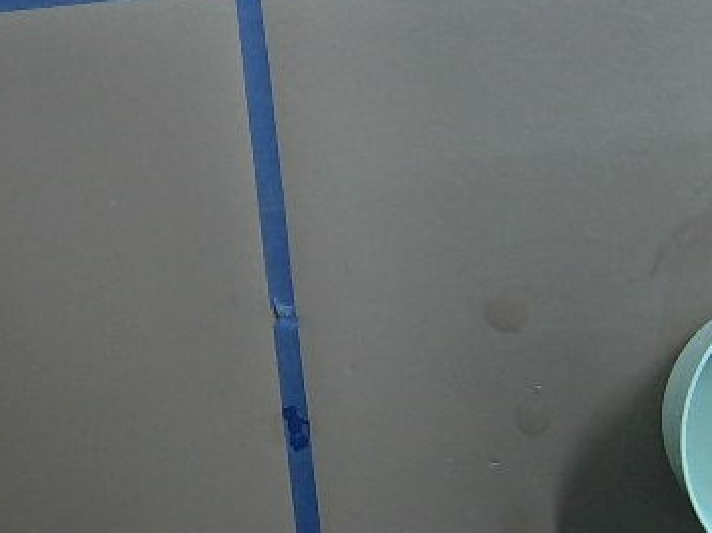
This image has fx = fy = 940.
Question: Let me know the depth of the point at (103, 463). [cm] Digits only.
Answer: 36.3

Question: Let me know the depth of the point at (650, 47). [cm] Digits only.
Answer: 38.1

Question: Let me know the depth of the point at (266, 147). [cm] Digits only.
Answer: 36.8

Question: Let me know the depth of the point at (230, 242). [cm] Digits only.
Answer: 36.7

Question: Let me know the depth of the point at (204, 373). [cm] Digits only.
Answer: 36.7

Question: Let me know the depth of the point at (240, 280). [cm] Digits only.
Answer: 36.7

